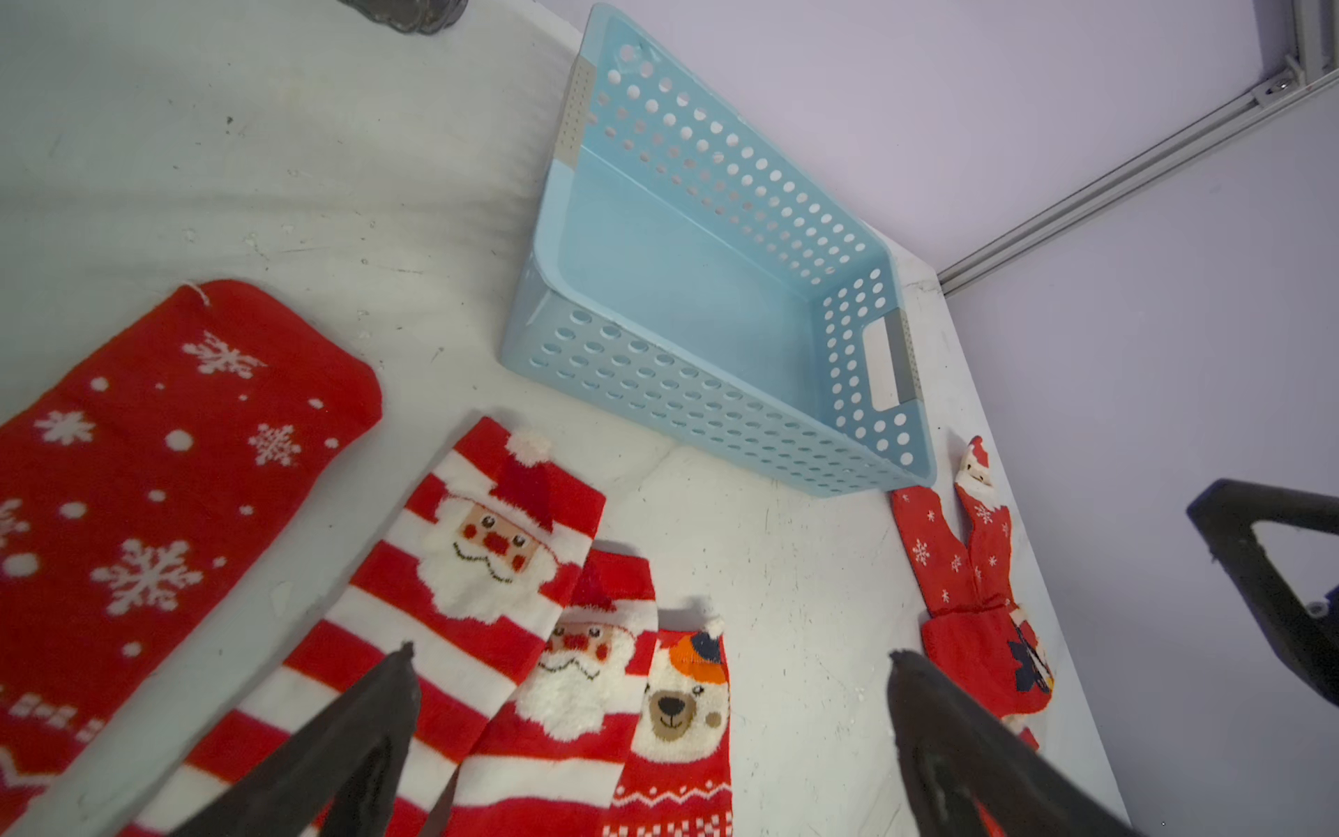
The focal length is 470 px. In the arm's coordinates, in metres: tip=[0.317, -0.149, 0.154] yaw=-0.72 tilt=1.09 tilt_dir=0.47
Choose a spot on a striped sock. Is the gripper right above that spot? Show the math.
Striped sock: at (541, 768)
Where the gripper would land: (476, 681)
Offset right in the picture ≈ 0.032 m
Offset up in the picture ≈ -0.029 m
Picture right, in the arm's axes = (cos(yaw), sin(yaw)) = (cos(-0.72), sin(-0.72)) = (0.752, -0.659)
Picture up, in the arm's axes = (-sin(yaw), cos(yaw)) = (0.659, 0.752)
Move = offset right × picture right + offset up × picture up = 0.032 × (0.752, -0.659) + (-0.029) × (0.659, 0.752) = (0.005, -0.043) m
Target = tip + move = (0.317, -0.149) + (0.005, -0.043) = (0.322, -0.192) m
Length of the move = √(0.005² + (-0.043)²) = 0.043 m
Lined up (within 0.02 m)? 0.043 ≥ 0.02, so no
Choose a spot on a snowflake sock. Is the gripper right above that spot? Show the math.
Snowflake sock: at (164, 460)
Where the gripper would land: (476, 681)
Offset right in the picture ≈ -0.114 m
Offset up in the picture ≈ 0.062 m
Picture right, in the arm's axes = (cos(yaw), sin(yaw)) = (cos(-0.72), sin(-0.72)) = (0.752, -0.659)
Picture up, in the arm's axes = (-sin(yaw), cos(yaw)) = (0.659, 0.752)
Move = offset right × picture right + offset up × picture up = -0.114 × (0.752, -0.659) + 0.062 × (0.659, 0.752) = (-0.045, 0.122) m
Target = tip + move = (0.317, -0.149) + (-0.045, 0.122) = (0.272, -0.027) m
Length of the move = √((-0.045)² + 0.122²) = 0.130 m
Lined up (within 0.02 m)? 0.130 ≥ 0.02, so no
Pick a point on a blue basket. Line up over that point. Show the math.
Blue basket: at (708, 303)
Where the gripper would land: (476, 681)
Offset right in the picture ≈ 0.136 m
Offset up in the picture ≈ 0.245 m
Picture right, in the arm's axes = (cos(yaw), sin(yaw)) = (cos(-0.72), sin(-0.72)) = (0.752, -0.659)
Picture up, in the arm's axes = (-sin(yaw), cos(yaw)) = (0.659, 0.752)
Move = offset right × picture right + offset up × picture up = 0.136 × (0.752, -0.659) + 0.245 × (0.659, 0.752) = (0.264, 0.095) m
Target = tip + move = (0.317, -0.149) + (0.264, 0.095) = (0.581, -0.054) m
Length of the move = √(0.264² + 0.095²) = 0.281 m
Lined up before moving (within 0.02 m)? 0.281 ≥ 0.02, so no
